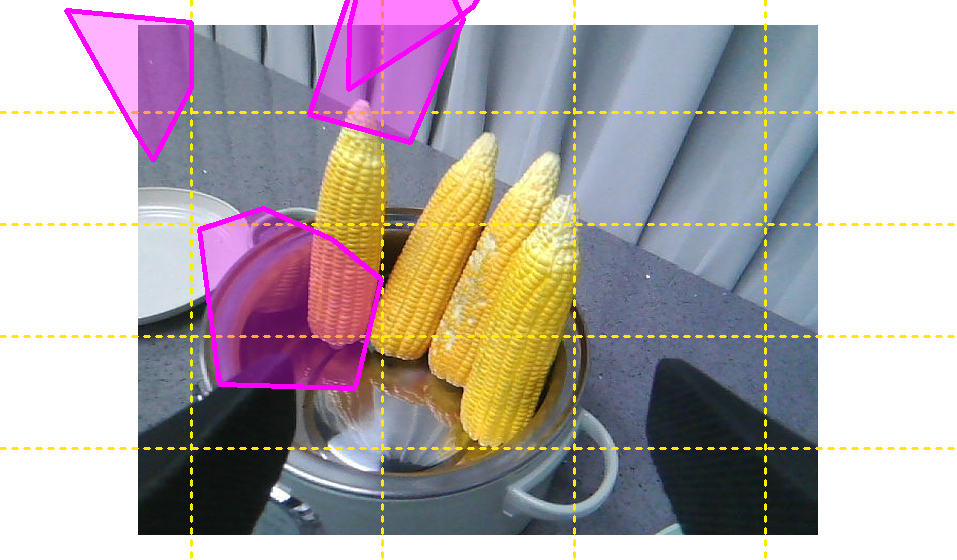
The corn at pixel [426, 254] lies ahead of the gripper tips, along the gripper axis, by 261 mm.
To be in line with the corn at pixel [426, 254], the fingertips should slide 35 mm to the left.
